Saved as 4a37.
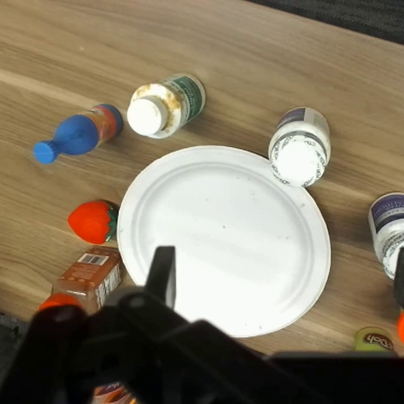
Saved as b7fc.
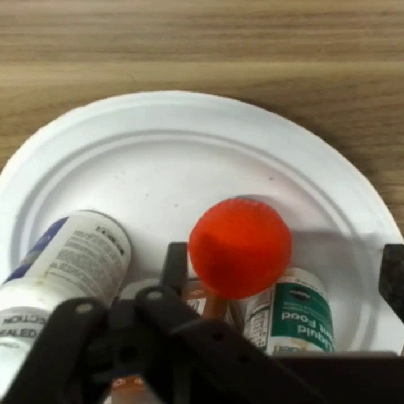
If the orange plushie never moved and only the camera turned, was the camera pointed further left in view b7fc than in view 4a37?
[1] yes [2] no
1
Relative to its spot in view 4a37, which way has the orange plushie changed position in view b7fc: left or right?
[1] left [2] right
2
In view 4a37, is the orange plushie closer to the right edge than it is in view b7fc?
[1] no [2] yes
1
